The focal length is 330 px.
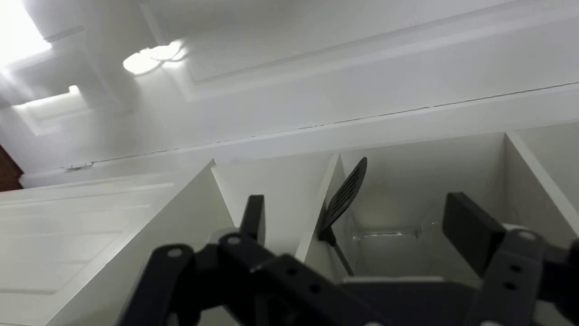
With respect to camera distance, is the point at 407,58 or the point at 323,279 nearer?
the point at 323,279

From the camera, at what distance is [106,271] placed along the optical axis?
16.48 inches

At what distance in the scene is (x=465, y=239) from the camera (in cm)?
14.0

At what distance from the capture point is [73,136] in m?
0.926

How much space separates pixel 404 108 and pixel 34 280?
668 millimetres

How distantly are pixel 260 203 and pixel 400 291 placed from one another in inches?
2.72

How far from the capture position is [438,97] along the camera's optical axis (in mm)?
640

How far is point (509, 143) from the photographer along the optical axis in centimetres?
43.8

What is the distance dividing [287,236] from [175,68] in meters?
0.441

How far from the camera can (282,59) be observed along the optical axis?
0.675m

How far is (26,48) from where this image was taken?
79.6 cm

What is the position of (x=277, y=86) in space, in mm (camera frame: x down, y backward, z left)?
(-169, -710, 31)

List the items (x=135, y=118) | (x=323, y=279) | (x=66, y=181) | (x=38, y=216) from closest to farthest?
(x=323, y=279)
(x=38, y=216)
(x=135, y=118)
(x=66, y=181)

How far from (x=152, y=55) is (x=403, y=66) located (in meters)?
0.531

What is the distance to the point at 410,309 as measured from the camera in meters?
0.085

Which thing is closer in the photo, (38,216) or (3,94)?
(38,216)

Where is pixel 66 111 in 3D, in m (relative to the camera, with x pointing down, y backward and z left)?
(-0.143, -0.878, 0.595)

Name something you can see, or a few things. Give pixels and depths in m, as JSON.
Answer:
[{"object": "spatula", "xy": [346, 195], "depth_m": 0.384}, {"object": "shelf board", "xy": [320, 198], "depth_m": 0.427}]
